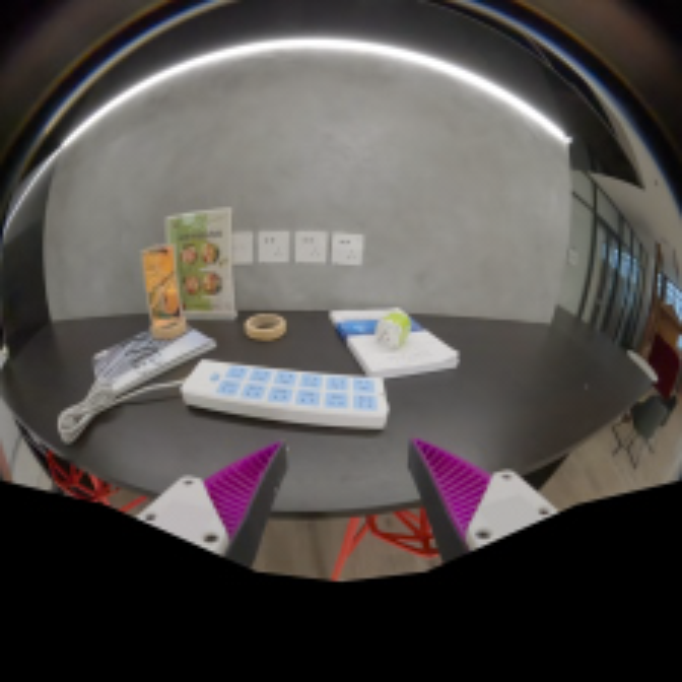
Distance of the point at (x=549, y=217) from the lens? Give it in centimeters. 70.6 cm
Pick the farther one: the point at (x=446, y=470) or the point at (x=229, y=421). The point at (x=229, y=421)
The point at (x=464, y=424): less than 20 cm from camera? No
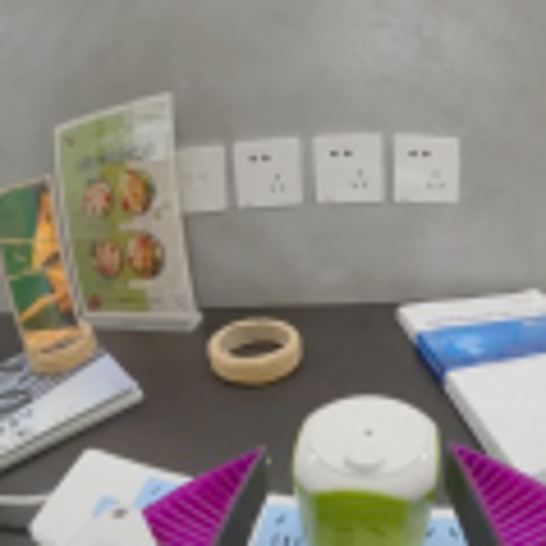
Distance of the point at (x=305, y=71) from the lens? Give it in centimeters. 46.9 cm
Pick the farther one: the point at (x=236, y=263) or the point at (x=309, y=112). The point at (x=236, y=263)
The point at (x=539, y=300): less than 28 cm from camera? No
